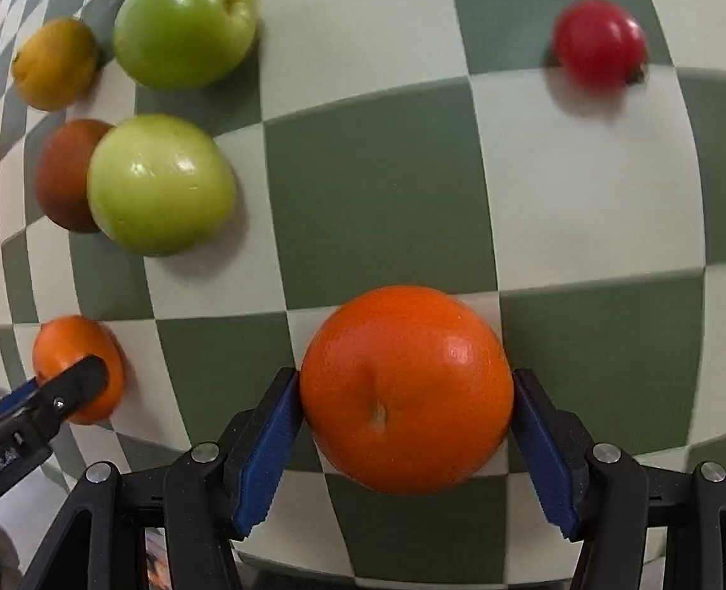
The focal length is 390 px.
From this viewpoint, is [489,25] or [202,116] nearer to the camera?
[489,25]

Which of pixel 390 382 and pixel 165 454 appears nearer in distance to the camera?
pixel 390 382

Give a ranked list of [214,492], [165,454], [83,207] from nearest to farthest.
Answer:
1. [214,492]
2. [83,207]
3. [165,454]

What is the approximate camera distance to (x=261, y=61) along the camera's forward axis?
14.4 cm

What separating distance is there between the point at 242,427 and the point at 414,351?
4.8cm

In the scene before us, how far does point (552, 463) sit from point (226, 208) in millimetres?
131

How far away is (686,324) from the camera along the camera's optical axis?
113 mm

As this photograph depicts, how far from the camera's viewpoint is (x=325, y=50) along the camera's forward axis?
0.444ft

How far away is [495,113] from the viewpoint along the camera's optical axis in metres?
0.122

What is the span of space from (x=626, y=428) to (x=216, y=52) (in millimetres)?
216

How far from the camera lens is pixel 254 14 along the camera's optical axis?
0.118m

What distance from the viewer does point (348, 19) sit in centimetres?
13.0

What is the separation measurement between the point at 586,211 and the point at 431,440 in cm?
9.4

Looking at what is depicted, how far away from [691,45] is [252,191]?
0.642ft

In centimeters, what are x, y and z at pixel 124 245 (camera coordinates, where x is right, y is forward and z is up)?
(-9.3, 13.0, 1.8)

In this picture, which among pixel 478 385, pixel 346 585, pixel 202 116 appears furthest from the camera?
pixel 346 585

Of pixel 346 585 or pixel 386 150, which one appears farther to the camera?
pixel 346 585

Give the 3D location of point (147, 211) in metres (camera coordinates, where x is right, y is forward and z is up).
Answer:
(-0.077, 0.121, 0.028)

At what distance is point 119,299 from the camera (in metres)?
0.198

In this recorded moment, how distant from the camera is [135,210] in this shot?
0.121 metres

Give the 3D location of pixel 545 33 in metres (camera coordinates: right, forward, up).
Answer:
(0.065, 0.109, 0.097)

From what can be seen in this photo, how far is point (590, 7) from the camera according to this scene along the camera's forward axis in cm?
8.2

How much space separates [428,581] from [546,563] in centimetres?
6.5
